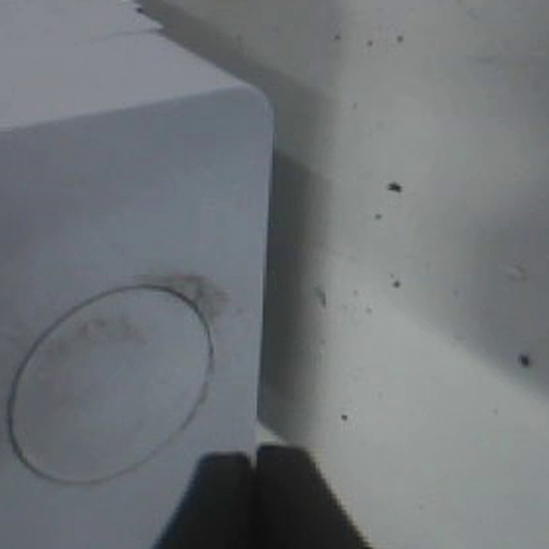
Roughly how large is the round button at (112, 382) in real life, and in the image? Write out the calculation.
Physical span ≈ 3.4 cm
Opposite edges: (30, 465), (191, 304)
Span in pixels = √((191 - 30)² + (465 - 304)²) = 228 px
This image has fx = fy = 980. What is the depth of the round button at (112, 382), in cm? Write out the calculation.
Distance from the camera = focal length · physical span / span in pixels = 980 · 3.4 / 228 = 14.6 cm
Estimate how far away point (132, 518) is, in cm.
16.7
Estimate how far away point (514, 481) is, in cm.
14.8
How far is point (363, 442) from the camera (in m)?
0.179
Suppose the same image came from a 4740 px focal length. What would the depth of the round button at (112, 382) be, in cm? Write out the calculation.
Distance from the camera = focal length · physical span / span in pixels = 4740 · 3.4 / 228 = 70.7 cm
